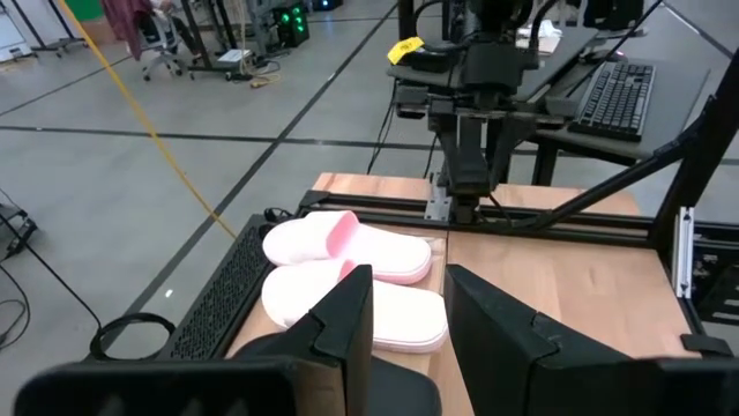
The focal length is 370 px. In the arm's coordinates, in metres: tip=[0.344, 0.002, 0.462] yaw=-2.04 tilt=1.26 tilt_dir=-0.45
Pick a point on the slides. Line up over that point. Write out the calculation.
Slides: pixel (346, 249)
Where the gripper would land: below the image
Error right in the image ≈ -0.068 m
Error up in the image ≈ 0.322 m
Image right, in the arm's axes = (cos(yaw), sin(yaw)) = (cos(-2.04), sin(-2.04)) = (-0.452, -0.892)
Image up, in the arm's axes = (-sin(yaw), cos(yaw)) = (0.892, -0.452)
Move = error right · image right + error up · image up = -0.068 · (-0.452, -0.892) + 0.322 · (0.892, -0.452) = (0.318, -0.085) m
New position = tip + move = (0.344, 0.002) + (0.318, -0.085) = (0.662, -0.083) m
Length of the move = √(0.318² + (-0.085)²) = 0.329 m
Lined up to begin with (within 0.02 m)? 0.329 ≥ 0.02, so no
